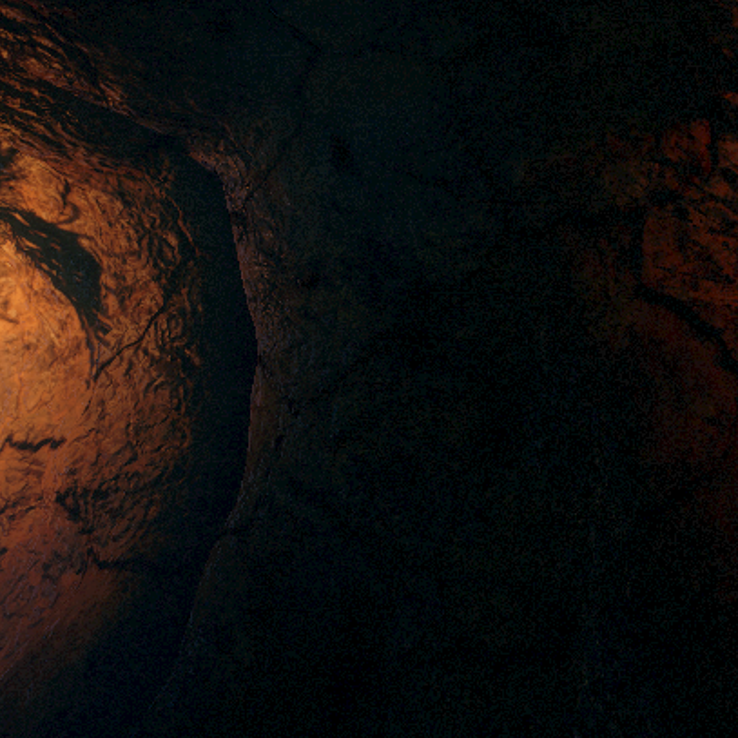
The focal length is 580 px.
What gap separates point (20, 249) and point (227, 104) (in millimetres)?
3581

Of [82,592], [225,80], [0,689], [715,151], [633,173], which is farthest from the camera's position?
[82,592]

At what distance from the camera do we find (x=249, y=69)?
4469 millimetres

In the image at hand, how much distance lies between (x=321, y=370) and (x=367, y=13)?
2.66 meters

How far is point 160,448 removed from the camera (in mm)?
5539

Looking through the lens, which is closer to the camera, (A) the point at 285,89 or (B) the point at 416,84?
(B) the point at 416,84

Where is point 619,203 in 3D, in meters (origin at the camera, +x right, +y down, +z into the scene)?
(1.48, -0.98, 3.19)

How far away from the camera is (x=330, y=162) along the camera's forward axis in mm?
4653

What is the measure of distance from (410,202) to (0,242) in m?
5.15

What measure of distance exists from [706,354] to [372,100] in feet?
9.98

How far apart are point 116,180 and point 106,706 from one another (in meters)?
4.32

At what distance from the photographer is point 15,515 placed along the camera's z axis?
670 cm

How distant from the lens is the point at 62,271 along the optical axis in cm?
669

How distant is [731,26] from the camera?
2640 millimetres

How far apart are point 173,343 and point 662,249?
4.47 metres

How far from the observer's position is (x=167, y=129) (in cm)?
499

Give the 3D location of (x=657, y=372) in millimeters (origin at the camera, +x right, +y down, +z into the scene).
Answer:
(1467, 14, 2801)

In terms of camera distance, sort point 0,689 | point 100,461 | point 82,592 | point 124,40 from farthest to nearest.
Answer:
point 100,461 > point 82,592 > point 0,689 > point 124,40

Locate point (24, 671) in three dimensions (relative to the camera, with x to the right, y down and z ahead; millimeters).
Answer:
(-2431, 2134, 4807)

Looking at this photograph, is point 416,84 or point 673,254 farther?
point 416,84

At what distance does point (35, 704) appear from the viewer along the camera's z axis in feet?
14.7

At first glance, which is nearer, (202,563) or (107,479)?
(202,563)

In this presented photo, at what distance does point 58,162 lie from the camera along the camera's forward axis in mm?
5537
